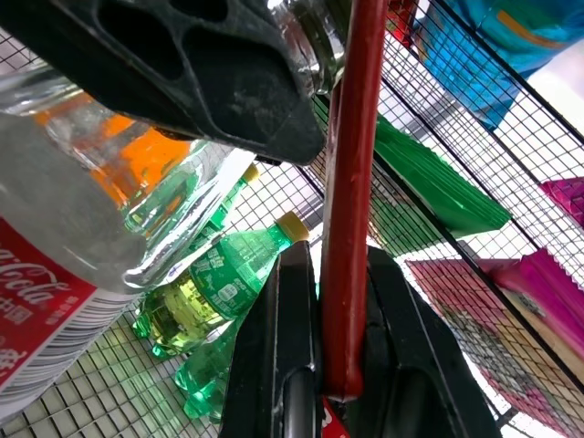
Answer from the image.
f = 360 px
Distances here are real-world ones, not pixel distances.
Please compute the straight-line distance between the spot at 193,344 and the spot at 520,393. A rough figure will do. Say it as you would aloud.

Twenty-seven centimetres.

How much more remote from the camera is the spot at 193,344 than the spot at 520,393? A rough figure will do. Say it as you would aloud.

Five centimetres.

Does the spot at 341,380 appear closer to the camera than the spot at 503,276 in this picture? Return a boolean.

True

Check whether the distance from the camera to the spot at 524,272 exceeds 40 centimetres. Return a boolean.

False

